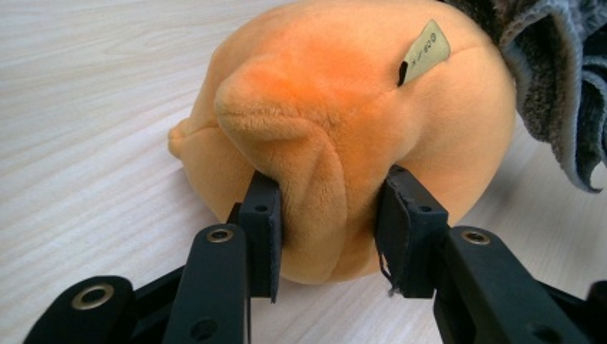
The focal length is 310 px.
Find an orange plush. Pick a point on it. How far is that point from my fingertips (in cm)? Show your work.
Where the fingertips would meet: pixel (329, 192), depth ≈ 11.4 cm
Orange plush: pixel (307, 116), depth ≈ 8.1 cm
Forward = object depth − fingertip depth = 8.1 − 11.4 = -3.3 cm
Right of the fingertips ≈ -0.9 cm
Down from the fingertips ≈ -2.2 cm
Total distance = √(forward² + right² + down²) = √((-3.3)² + (-0.9)² + (-2.2)²) = 4.1 cm
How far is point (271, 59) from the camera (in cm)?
8.2
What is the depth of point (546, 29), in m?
0.119
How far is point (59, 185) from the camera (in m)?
0.145
